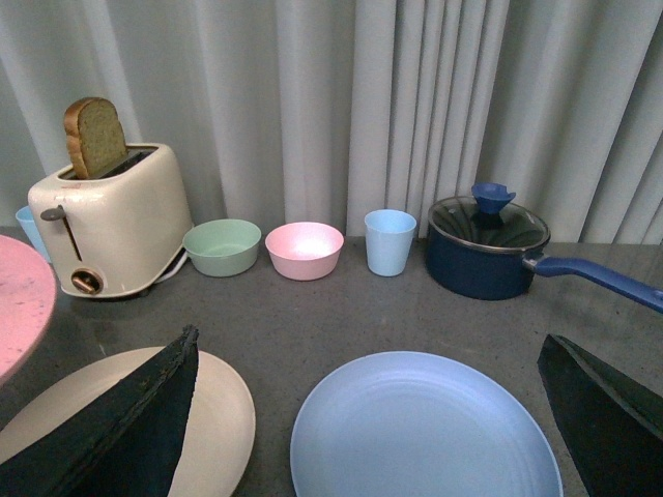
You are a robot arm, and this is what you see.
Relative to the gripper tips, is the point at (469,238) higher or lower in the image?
higher
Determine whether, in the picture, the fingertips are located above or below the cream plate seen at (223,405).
above
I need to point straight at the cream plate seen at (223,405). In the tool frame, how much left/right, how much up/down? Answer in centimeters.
11.4 to the left, then 25.7 down
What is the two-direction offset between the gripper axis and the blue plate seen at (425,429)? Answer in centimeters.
8.1 to the right, then 27.3 down
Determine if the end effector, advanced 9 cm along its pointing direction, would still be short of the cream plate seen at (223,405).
yes
